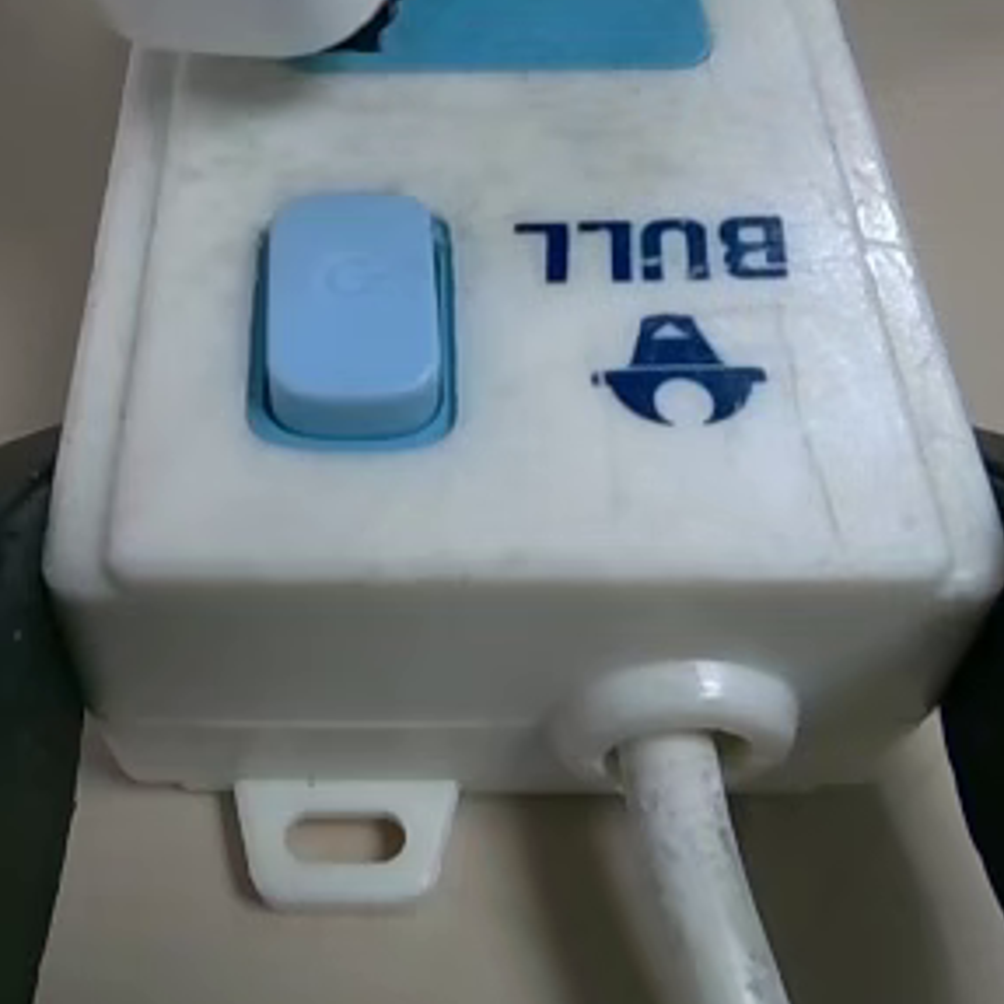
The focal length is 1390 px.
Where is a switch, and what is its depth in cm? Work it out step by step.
Position in the image: (355, 316)
Opposite edges: (257, 320), (449, 320)
Apparent size = 449 - 257 = 192 px
True size: about 1.2 cm
Depth = focal length * true size / apparent size = 1390 * 1.2 / 192 = 8.7 cm
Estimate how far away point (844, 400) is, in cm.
8.6
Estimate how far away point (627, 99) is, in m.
0.10
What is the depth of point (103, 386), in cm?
8.8
